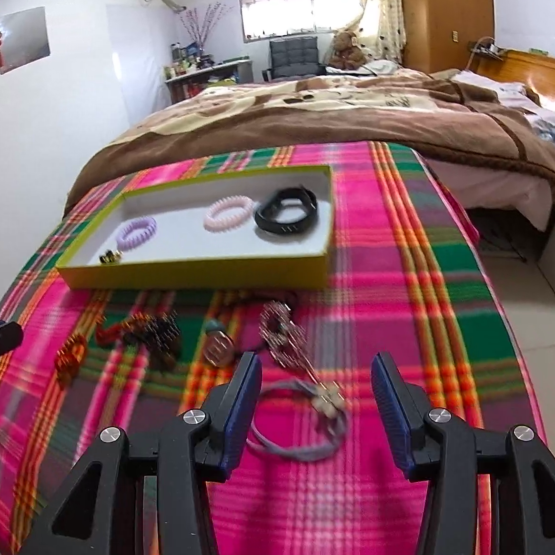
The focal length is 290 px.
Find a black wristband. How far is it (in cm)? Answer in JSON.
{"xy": [267, 221], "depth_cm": 24.9}
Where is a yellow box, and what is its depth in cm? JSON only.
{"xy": [243, 257], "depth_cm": 18.9}
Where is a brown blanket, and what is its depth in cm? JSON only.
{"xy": [452, 122], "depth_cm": 68.6}
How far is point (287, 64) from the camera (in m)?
2.132
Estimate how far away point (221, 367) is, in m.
0.171
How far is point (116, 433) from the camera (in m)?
0.063
